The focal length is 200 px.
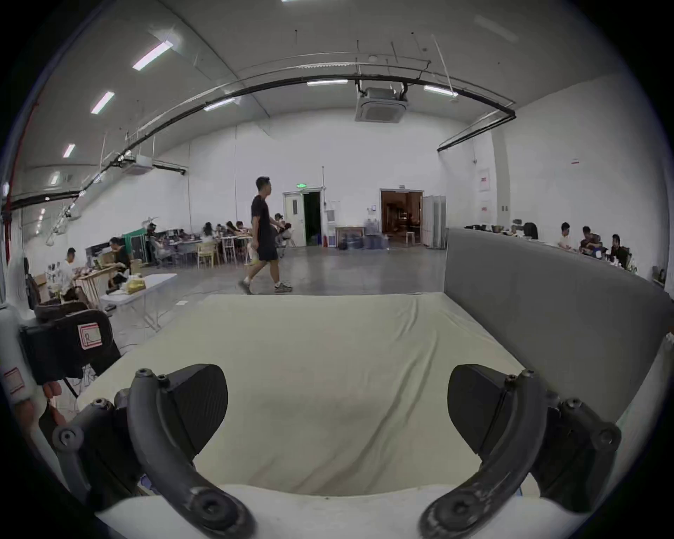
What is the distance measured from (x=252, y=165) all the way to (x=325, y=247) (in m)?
4.205

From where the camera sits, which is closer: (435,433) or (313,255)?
(435,433)

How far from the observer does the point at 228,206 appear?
677.5 centimetres

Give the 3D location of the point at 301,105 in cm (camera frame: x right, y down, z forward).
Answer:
(-124.6, -575.0, 538.2)

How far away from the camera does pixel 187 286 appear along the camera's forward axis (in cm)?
329.4

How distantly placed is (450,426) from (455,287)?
1025 mm

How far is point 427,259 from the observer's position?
4924 millimetres

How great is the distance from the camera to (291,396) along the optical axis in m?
0.592

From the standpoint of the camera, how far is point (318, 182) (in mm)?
6586

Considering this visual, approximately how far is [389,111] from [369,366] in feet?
14.468

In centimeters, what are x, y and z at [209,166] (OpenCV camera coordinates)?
(-516.9, -421.6, 633.2)

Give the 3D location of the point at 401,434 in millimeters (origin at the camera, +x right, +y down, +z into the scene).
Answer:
(184, 472, 422)

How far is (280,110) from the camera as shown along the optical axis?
5.518 meters

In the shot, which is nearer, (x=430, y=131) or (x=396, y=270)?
(x=396, y=270)

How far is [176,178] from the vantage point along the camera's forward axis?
251.45 inches

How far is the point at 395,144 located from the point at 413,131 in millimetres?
979

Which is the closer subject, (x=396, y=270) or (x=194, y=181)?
(x=396, y=270)

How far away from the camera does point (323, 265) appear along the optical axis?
4573 mm

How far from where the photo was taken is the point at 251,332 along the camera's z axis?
99.7 cm

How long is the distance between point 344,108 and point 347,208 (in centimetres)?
392.1

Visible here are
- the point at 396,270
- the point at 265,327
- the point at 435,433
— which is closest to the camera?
the point at 435,433

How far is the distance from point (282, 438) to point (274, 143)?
8018 mm

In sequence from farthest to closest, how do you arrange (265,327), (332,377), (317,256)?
(317,256) > (265,327) > (332,377)
